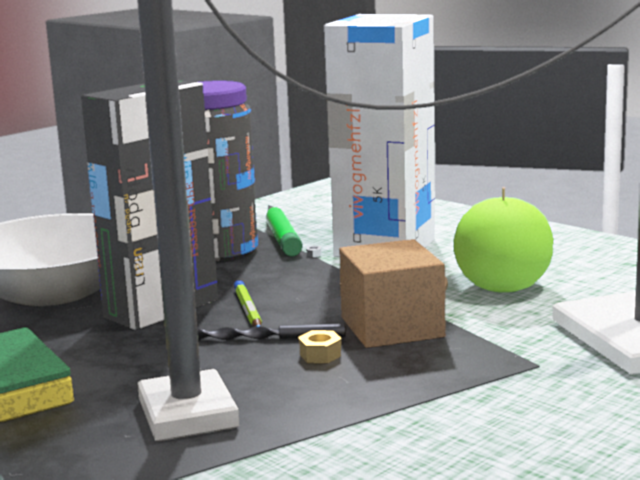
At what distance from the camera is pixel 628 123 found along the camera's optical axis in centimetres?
550.5

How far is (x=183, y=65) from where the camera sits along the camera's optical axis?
91.20 inches

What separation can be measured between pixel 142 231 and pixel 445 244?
1.026 feet

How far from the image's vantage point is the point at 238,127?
3.242 ft

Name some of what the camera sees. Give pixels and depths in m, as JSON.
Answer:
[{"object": "pencil", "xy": [247, 304], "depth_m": 0.888}]

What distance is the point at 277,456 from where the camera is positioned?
669 millimetres

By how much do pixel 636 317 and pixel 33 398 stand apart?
41.4cm

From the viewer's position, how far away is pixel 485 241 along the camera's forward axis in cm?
88.3

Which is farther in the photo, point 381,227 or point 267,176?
point 267,176

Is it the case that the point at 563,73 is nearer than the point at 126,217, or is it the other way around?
the point at 126,217

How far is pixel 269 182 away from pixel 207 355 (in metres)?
1.747

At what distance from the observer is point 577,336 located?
81.5 cm

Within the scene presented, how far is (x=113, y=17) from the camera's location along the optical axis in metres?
2.568

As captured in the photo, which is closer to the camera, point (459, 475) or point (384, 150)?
point (459, 475)

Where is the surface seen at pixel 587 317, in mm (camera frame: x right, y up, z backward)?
(190, -55, -815)

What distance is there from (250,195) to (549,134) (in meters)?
1.231

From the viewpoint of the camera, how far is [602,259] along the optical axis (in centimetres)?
98.8

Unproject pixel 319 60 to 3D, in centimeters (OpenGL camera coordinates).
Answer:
(-0.2, 67.3, -429.6)
